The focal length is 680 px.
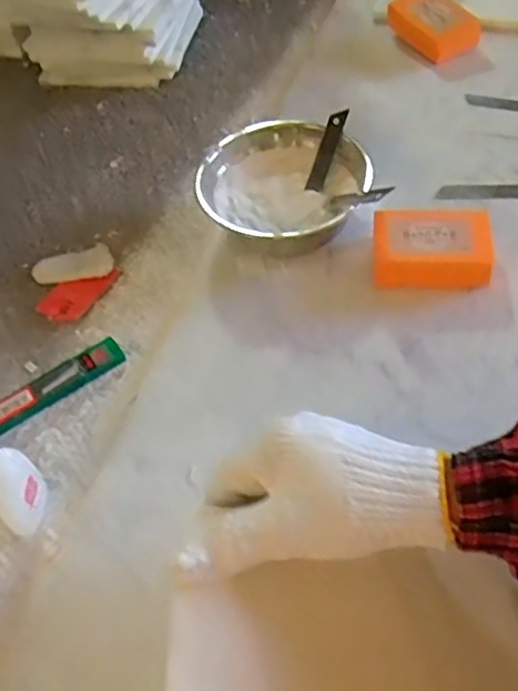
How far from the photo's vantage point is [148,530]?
1.472ft

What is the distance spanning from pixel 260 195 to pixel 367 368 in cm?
19.2

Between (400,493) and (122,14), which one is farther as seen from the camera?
(122,14)

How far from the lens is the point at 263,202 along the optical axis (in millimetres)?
588

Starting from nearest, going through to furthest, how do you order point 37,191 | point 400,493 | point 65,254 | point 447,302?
point 400,493 < point 447,302 < point 65,254 < point 37,191

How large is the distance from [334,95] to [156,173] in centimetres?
20.5

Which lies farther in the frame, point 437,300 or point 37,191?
point 37,191

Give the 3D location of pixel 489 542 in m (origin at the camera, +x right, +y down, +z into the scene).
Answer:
(0.107, 0.091, 0.317)

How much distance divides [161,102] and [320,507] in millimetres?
588

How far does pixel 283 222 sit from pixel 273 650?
1.157 feet

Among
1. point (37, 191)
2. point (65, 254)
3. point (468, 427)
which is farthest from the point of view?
point (37, 191)

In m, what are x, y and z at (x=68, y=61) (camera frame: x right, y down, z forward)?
(-0.228, -0.340, 0.797)

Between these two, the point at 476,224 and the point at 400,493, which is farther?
the point at 476,224

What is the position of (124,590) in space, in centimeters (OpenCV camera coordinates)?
(-8.1, 14.8, 43.0)

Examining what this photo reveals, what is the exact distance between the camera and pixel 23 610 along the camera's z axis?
1.448 ft

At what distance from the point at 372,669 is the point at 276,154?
0.426 m

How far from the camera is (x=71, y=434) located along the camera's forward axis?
51.5cm

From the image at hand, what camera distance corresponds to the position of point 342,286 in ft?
1.779

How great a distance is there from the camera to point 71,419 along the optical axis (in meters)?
0.523

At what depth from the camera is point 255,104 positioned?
74.0 cm

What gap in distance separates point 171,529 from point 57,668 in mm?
97

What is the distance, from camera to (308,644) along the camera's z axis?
1.079ft

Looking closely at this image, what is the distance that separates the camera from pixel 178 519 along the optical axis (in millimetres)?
446
